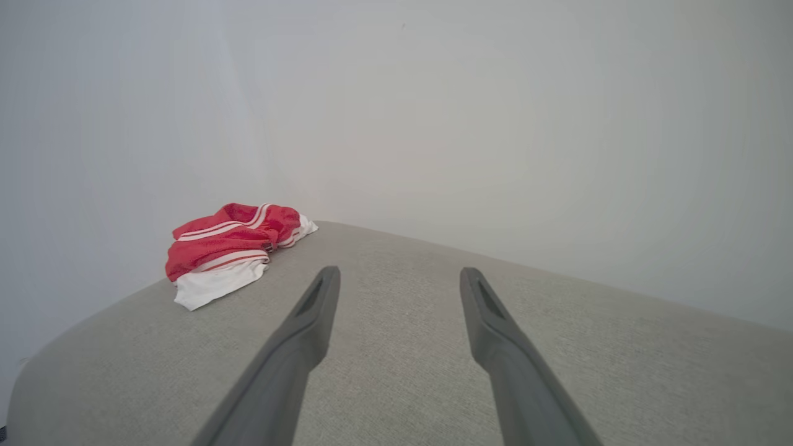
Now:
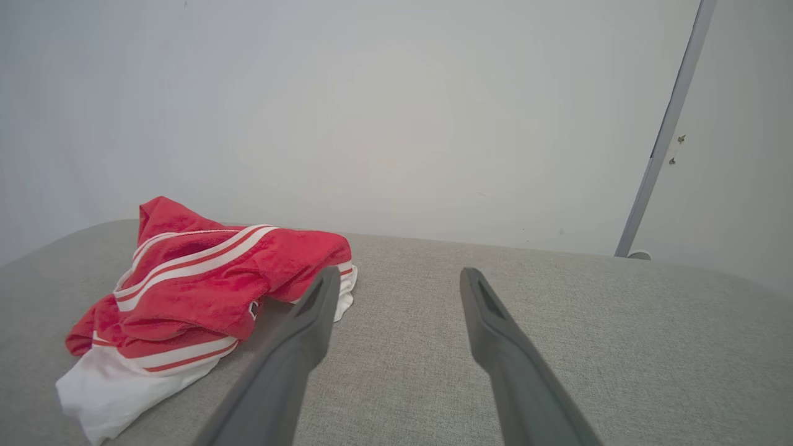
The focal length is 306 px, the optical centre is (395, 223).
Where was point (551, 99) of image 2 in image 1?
out of view
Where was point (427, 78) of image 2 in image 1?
[675, 105]
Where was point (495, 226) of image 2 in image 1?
[733, 296]
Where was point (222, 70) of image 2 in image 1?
[424, 90]
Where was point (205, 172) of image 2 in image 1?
[385, 185]
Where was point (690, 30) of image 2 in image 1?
out of view
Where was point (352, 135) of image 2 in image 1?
[554, 163]
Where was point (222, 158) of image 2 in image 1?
[404, 175]
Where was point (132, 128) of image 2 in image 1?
[330, 140]
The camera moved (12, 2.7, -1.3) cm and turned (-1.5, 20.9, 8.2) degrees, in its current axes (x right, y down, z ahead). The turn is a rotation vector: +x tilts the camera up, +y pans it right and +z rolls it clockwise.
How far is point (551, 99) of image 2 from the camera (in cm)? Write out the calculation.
Same point in image 1: out of view, so can't triangulate
Depth by eye ~ 45.2 cm
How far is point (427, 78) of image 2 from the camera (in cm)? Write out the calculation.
Same point in image 1: (675, 105)
Lens distortion: too large to triangulate
Depth by eye ~ 46.6 cm
